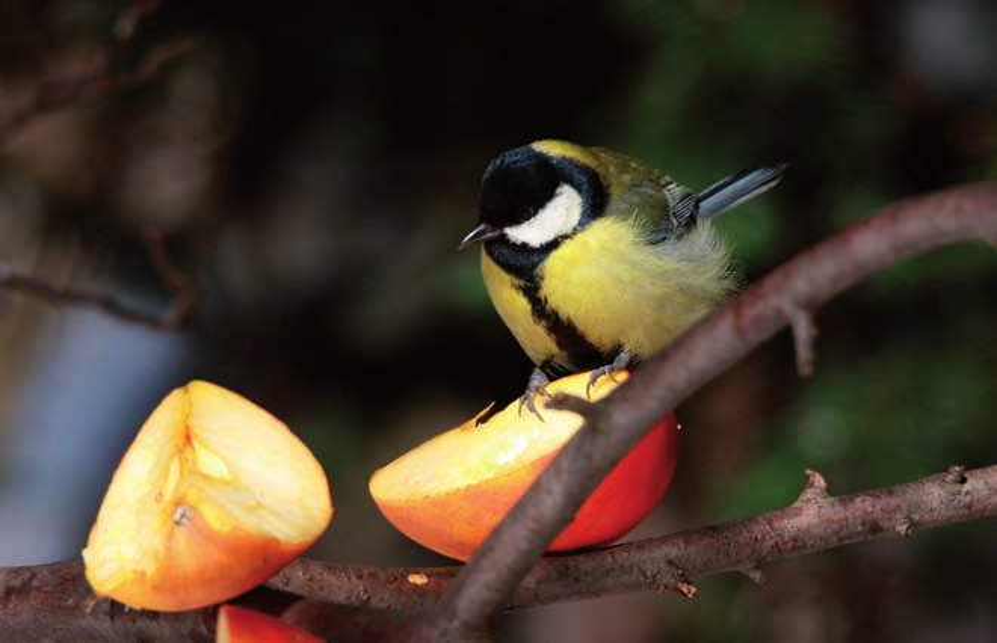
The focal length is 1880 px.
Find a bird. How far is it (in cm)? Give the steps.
Position in the image: (600, 255)
Endpoints: (482, 270), (778, 180)
Apparent size = sqrt((778 - 482)**2 + (270 - 180)**2) = 309 px
Actual size ~ 8.6 cm
Depth = focal length * actual size / apparent size = 1880 * 8.6 / 309 = 52.3 cm
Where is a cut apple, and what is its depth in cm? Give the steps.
Position in the image: (503, 473)
Endpoints: (373, 497), (675, 458)
Apparent size = sqrt((675 - 373)**2 + (497 - 458)**2) = 305 px
Actual size ~ 6.0 cm
Depth = focal length * actual size / apparent size = 1880 * 6.0 / 305 = 37.0 cm
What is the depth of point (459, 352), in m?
0.640
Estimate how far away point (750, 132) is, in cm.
54.6
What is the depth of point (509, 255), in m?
0.523
